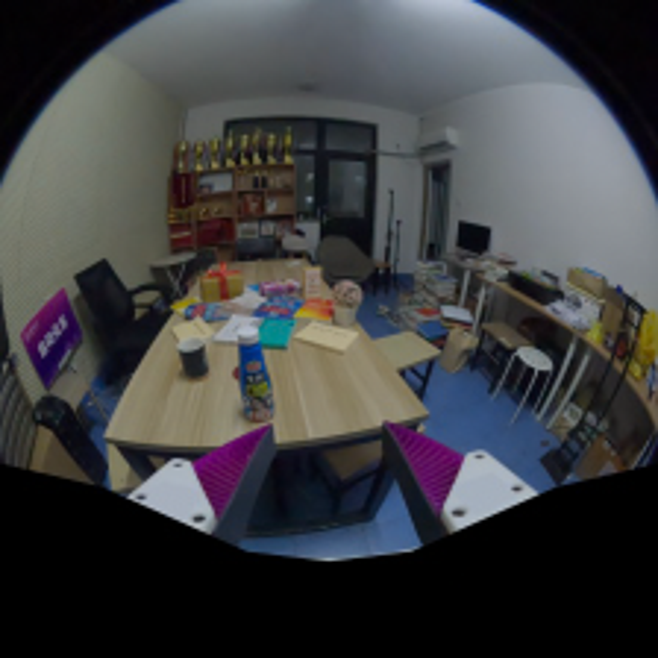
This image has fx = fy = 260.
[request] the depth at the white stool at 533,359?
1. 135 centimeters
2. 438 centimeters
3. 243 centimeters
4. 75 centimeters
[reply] 1
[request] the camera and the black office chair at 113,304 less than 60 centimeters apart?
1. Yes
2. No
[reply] 2
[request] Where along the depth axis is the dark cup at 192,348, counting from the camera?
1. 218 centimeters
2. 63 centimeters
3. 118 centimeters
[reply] 2
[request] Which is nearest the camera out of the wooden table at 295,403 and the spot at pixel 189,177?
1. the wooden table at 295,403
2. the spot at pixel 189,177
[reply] 1
